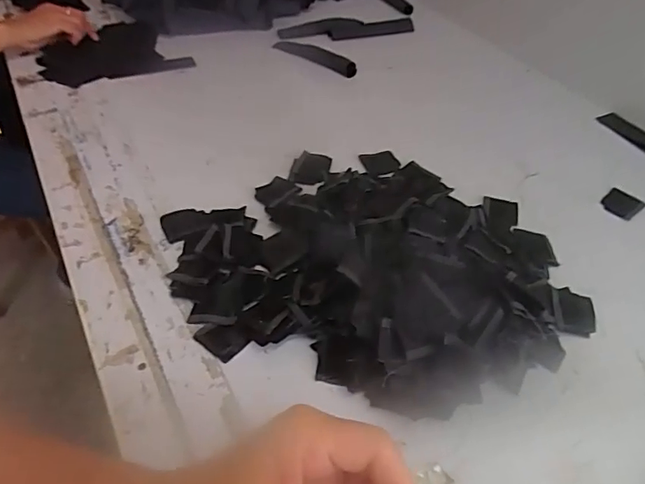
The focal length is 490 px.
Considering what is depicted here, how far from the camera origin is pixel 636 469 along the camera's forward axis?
0.404 m

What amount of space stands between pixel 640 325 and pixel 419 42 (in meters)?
0.808

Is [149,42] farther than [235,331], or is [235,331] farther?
[149,42]

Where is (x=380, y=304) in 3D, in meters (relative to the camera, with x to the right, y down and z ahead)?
(0.053, 0.057, 0.447)

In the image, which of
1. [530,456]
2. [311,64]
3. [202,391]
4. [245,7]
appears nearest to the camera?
[530,456]

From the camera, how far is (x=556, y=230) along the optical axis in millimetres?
625

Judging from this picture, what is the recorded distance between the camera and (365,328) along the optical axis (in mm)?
445

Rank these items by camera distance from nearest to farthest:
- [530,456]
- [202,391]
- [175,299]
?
[530,456]
[202,391]
[175,299]

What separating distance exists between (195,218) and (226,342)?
197 millimetres

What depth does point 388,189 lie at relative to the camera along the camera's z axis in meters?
0.621

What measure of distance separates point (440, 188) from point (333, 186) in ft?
0.464

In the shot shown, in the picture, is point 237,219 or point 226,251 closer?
point 226,251

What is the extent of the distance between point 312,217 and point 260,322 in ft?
0.507

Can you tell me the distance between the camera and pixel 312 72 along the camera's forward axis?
976 mm

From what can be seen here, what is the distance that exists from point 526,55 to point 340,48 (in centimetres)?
39.7

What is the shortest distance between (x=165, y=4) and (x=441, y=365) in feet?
3.138

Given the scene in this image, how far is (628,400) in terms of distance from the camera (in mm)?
451

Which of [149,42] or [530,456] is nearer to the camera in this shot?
[530,456]

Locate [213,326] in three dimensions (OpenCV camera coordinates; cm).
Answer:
(-11.0, 8.6, 51.0)

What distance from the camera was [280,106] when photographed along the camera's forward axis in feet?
3.182

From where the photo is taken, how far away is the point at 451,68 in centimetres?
105.0

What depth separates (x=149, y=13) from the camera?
3.410 feet

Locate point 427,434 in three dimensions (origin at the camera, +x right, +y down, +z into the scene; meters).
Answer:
(0.092, 0.167, 0.422)
